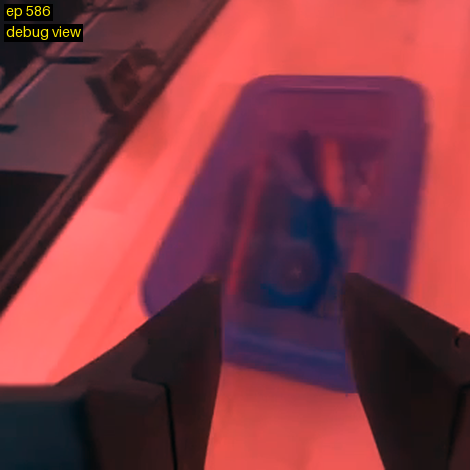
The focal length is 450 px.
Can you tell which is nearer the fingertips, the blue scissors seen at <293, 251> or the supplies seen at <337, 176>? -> the blue scissors
